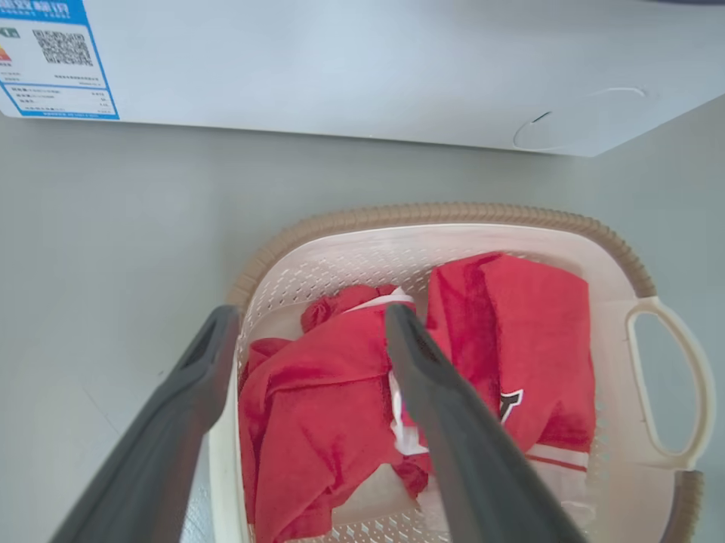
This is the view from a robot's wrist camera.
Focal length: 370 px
The range from the camera to the surface at <362, 274> is 283 mm.
The photo places the surface at <624, 494> at a depth of 281 mm.
The distance from the surface at <17, 259> to the surface at <362, 274> is 264 mm.
The surface at <303, 394> lies at roughly 235 mm from the camera.
As far as I can tell, the surface at <687, 490> is 257 mm from the camera.
The scene depth at the surface at <487, 248> is 282 mm.
Taking depth into account, the surface at <624, 494> and the surface at <487, 248> are 202 mm apart.
